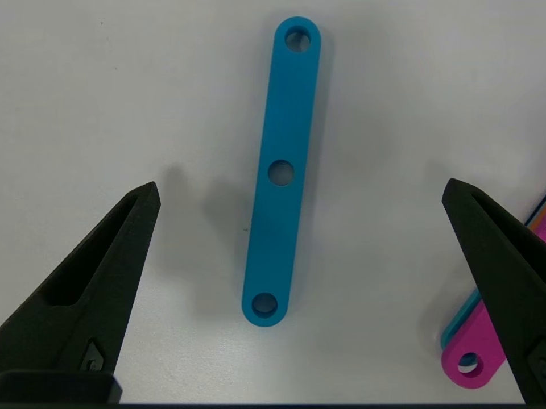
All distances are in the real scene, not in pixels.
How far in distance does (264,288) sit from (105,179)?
0.078 m

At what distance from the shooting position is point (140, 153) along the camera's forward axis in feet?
0.494

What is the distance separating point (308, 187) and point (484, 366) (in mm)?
96

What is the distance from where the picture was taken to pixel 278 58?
143 millimetres

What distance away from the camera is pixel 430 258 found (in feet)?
0.503

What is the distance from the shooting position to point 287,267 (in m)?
0.143

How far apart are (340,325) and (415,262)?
41 millimetres

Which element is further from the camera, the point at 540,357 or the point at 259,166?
the point at 259,166

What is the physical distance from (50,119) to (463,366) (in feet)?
0.635

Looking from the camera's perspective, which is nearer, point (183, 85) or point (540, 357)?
point (540, 357)

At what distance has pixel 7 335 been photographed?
7.0 centimetres

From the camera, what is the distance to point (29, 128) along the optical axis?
14.9 cm

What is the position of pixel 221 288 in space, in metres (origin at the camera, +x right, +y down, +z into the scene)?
(-0.021, 0.035, 0.151)

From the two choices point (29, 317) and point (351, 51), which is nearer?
point (29, 317)

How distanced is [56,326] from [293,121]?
104mm

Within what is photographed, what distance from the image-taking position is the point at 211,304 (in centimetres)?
15.1

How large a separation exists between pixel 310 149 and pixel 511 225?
0.077m

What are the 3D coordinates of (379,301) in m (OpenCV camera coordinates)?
(0.044, 0.040, 0.153)

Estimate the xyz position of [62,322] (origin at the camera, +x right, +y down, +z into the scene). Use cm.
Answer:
(-4.2, 2.4, 7.3)

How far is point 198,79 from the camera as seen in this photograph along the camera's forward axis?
0.151 metres

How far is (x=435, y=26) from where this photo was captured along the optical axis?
0.154 meters
